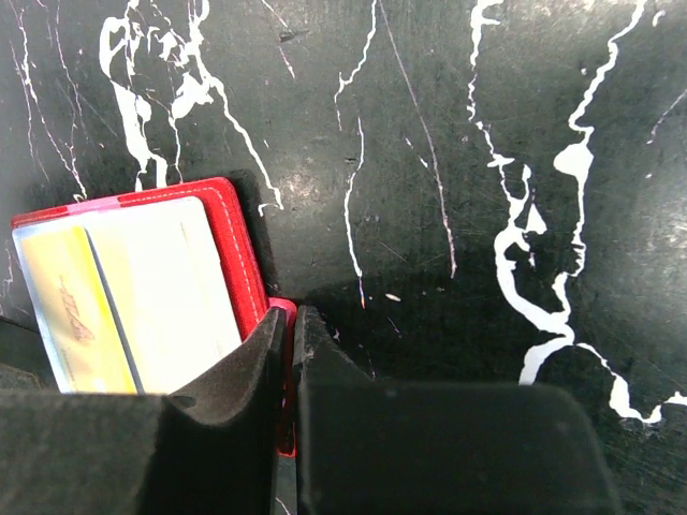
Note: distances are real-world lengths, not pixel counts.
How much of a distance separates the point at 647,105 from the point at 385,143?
5.5 cm

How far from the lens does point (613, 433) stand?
0.116m

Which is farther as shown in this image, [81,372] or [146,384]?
[81,372]

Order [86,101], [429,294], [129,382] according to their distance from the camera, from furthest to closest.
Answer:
[129,382] > [86,101] > [429,294]

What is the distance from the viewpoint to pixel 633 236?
0.101 metres

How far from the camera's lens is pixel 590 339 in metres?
0.112

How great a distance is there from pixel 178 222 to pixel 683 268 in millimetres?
136

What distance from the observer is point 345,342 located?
14.8 centimetres

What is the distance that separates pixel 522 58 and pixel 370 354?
0.090 meters

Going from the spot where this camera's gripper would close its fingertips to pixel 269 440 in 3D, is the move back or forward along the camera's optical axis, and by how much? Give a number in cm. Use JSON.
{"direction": "back", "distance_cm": 5.6}

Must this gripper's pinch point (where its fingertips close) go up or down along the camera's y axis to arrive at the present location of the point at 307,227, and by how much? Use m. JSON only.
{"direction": "up", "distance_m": 0.028}

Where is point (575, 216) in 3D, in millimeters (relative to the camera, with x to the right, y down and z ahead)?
(51, -9, 105)

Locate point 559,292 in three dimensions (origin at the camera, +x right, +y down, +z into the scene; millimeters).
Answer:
(50, 8, 112)

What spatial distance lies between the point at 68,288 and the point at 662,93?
21.7 cm

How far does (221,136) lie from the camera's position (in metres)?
0.145

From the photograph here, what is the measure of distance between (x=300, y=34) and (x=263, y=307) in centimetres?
8.3

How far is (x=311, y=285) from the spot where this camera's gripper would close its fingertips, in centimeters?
1.2

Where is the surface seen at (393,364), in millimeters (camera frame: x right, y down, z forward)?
(15, 32, 141)

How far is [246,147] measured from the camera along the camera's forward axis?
0.465ft

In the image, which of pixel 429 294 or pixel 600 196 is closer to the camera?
pixel 600 196

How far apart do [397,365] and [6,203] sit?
0.216 meters

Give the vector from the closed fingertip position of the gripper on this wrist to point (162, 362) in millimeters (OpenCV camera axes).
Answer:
(-55, 22, 32)

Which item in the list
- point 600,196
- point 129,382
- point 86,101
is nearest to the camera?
point 600,196

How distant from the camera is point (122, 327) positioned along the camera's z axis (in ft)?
0.610

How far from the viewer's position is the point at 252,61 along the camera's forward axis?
13.1 centimetres

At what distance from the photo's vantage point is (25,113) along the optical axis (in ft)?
0.635

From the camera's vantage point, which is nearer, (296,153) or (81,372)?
(296,153)
